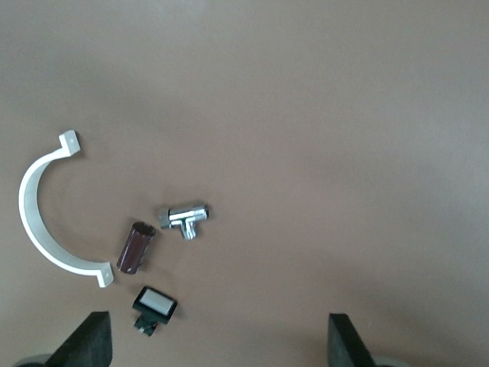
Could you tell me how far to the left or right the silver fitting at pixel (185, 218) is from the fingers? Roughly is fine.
2 in to the left

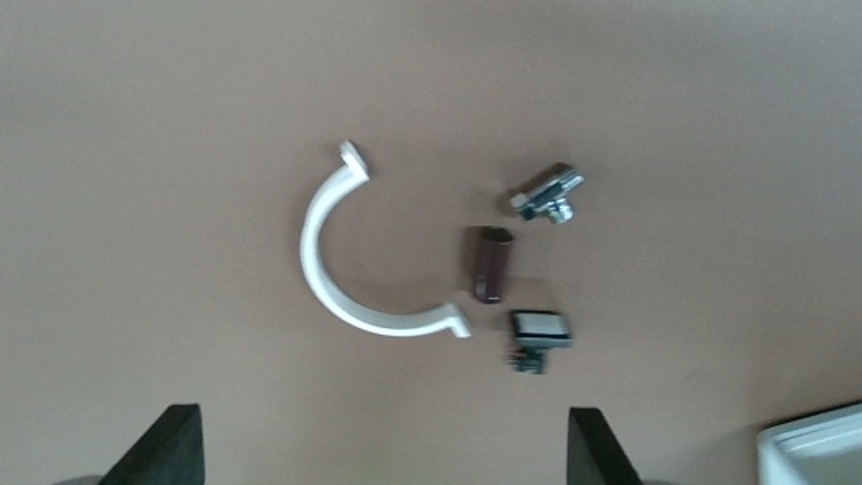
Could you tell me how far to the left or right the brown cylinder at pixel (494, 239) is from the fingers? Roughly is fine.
3 in to the right

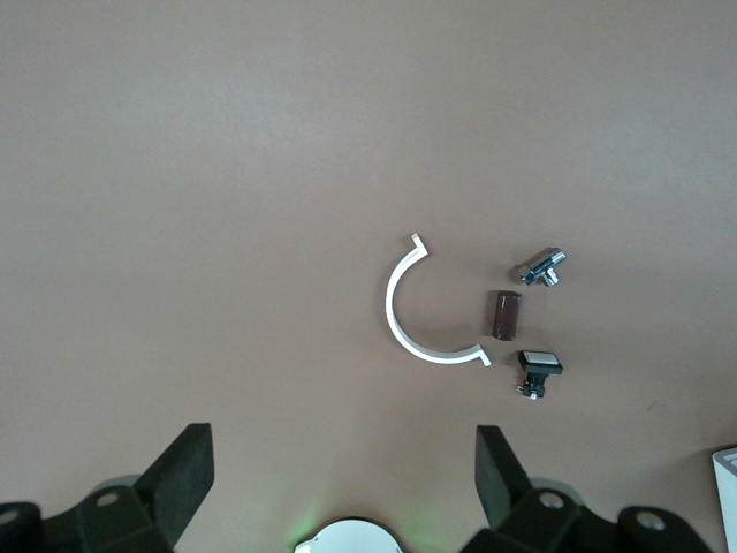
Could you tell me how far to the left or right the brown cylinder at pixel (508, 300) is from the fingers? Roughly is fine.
7 in to the right

